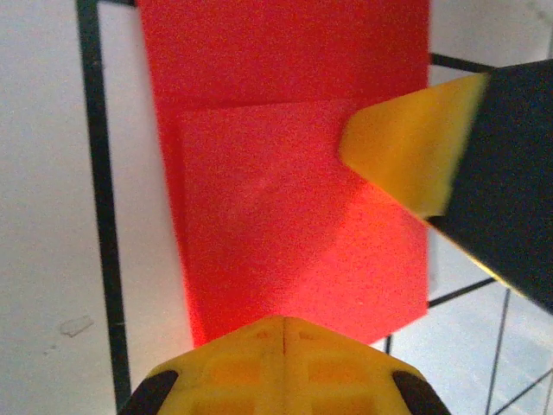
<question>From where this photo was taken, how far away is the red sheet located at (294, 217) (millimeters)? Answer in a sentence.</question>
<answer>The red sheet located at (294, 217) is at a depth of 102 millimetres.</answer>
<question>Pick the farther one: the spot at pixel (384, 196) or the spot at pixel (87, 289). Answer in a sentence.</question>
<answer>Of the spot at pixel (384, 196) and the spot at pixel (87, 289), the one sitting further away is the spot at pixel (384, 196).</answer>
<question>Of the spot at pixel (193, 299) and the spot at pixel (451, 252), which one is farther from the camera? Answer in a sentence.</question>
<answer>Seen from the camera, of the spot at pixel (451, 252) and the spot at pixel (193, 299) the further one is the spot at pixel (451, 252).</answer>
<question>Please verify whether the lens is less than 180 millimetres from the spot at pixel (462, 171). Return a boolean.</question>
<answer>true</answer>
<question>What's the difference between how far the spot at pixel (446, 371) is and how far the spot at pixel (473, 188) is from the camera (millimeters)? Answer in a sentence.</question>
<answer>The distance from the camera to the spot at pixel (446, 371) exceeds that to the spot at pixel (473, 188) by 99 millimetres.</answer>
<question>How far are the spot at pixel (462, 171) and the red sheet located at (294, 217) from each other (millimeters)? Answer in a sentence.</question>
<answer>A straight line from the spot at pixel (462, 171) to the red sheet located at (294, 217) would be 46 millimetres long.</answer>
